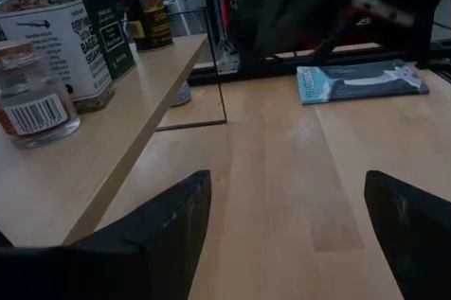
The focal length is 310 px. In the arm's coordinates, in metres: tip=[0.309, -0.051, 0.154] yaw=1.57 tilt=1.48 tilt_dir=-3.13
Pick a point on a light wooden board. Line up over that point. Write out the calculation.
Light wooden board: at (48, 185)
Spot straight below the gripper: below the picture
Error right in the picture ≈ -0.117 m
Error up in the picture ≈ 0.033 m
Picture right, in the arm's axes = (cos(yaw), sin(yaw)) = (cos(1.57), sin(1.57)) = (0.001, 1.000)
Picture up, in the arm's axes = (-sin(yaw), cos(yaw)) = (-1.000, 0.001)
Move = error right * picture right + error up * picture up = -0.117 * (0.001, 1.000) + 0.033 * (-1.000, 0.001) = (-0.033, -0.117) m
New position = tip + move = (0.309, -0.051) + (-0.033, -0.117) = (0.276, -0.168) m
Length of the move = sqrt((-0.033)^2 + (-0.117)^2) = 0.122 m
Lined up to begin with (within 0.02 m)? 0.122 >= 0.02, so no
